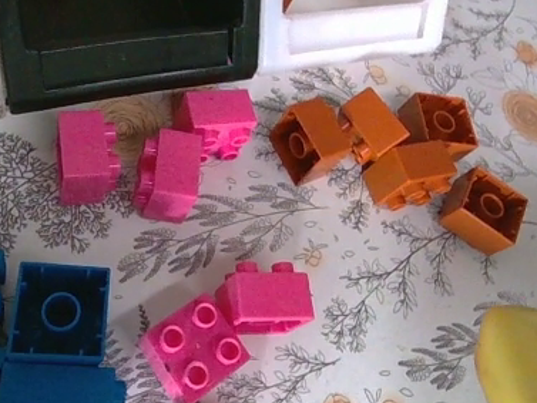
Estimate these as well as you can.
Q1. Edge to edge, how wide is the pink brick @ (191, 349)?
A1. 0.034 m

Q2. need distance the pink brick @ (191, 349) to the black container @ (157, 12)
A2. 0.184 m

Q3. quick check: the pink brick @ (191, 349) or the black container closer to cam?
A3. The pink brick

